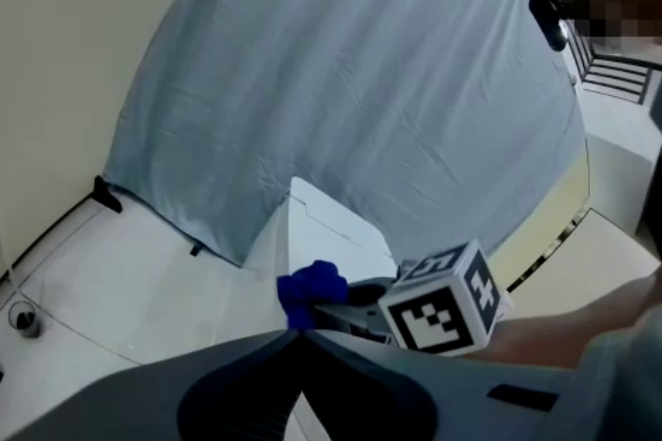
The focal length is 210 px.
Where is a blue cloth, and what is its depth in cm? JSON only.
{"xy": [309, 289], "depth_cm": 26.6}
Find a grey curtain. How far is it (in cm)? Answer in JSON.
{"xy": [347, 69], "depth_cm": 60.8}
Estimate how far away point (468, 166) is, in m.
0.76
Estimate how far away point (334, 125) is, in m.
0.69
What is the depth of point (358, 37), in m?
0.56
